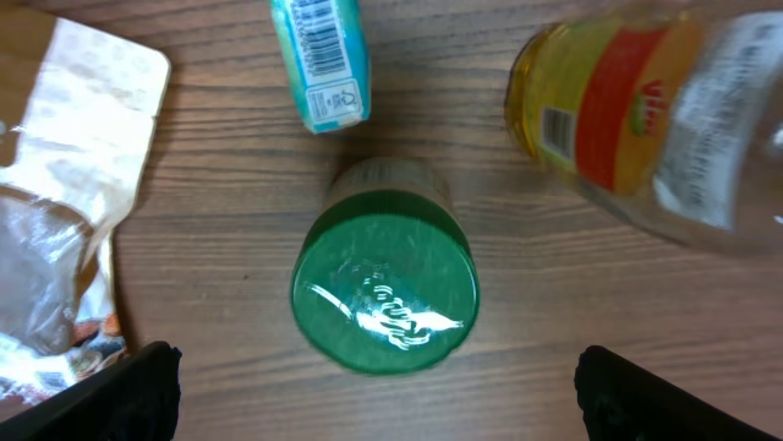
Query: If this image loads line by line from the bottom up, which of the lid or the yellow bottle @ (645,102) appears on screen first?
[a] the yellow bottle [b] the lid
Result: [b]
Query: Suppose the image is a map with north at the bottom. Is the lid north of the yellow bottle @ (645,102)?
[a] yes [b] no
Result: [a]
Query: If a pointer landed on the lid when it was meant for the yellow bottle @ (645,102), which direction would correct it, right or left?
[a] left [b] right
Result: [b]
